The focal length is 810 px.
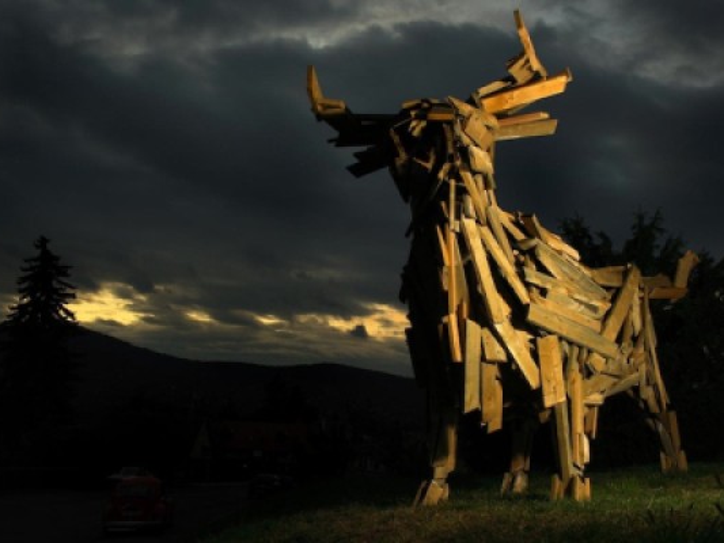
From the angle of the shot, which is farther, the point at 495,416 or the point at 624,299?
the point at 624,299

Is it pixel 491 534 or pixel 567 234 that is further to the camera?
pixel 567 234

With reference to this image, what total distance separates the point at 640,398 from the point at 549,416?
157 inches

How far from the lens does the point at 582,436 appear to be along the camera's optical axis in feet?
35.2

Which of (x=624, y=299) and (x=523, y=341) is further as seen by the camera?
(x=624, y=299)

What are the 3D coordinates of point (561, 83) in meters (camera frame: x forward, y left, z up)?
(11.37, -2.80, 2.63)

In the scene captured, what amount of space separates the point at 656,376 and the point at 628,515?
6.03m

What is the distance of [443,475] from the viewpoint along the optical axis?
10.6m

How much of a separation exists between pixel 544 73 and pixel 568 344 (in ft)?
12.4

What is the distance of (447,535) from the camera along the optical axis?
8315 mm

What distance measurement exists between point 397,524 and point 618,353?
4791 millimetres

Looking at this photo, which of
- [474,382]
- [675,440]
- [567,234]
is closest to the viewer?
[474,382]

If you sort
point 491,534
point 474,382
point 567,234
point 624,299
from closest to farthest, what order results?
point 491,534 < point 474,382 < point 624,299 < point 567,234

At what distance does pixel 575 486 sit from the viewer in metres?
10.4

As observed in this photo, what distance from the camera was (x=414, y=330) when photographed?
35.9 ft

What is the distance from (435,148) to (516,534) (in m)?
4.71

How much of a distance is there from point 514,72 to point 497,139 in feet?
3.78

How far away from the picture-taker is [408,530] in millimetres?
8810

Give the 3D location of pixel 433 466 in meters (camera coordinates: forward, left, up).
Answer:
(10.62, -0.94, -2.55)

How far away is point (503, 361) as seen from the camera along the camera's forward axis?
992 cm

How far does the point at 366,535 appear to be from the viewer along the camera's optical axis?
8.91 m

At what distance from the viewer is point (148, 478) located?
1845cm

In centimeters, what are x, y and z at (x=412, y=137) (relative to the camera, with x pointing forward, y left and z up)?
(1030, -64, 170)
